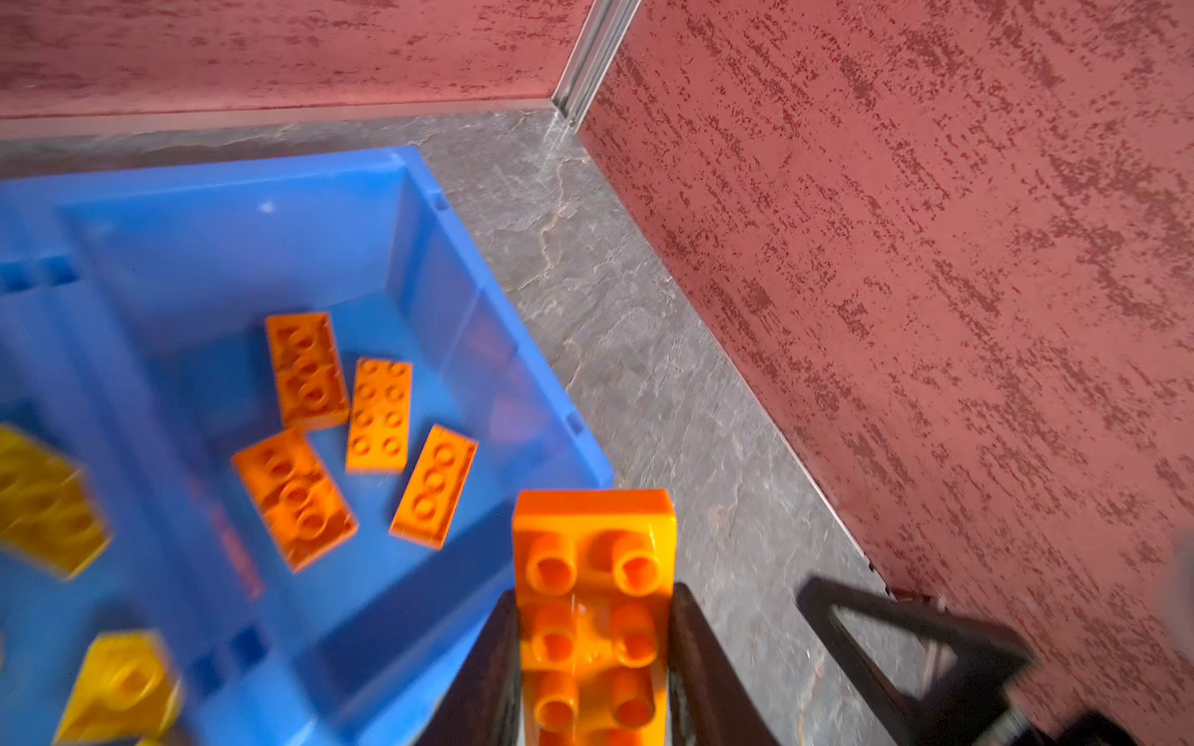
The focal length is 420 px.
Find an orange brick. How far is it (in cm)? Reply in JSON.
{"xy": [304, 511], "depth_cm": 21.8}
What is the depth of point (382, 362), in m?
0.270
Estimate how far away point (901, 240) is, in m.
0.386
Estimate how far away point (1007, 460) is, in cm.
39.5
